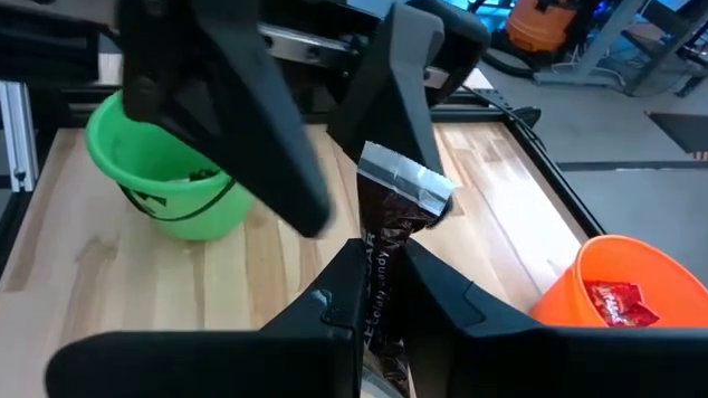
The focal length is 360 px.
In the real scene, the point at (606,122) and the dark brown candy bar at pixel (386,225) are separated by 3.07m, point to point.
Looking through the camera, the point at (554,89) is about 2.70m away.
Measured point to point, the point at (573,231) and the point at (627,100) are 3.03m apart.
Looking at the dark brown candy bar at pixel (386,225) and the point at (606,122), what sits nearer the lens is the dark brown candy bar at pixel (386,225).
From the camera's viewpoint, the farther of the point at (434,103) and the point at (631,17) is the point at (631,17).
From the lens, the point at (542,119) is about 2.39m away.
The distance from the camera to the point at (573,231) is 0.54m.
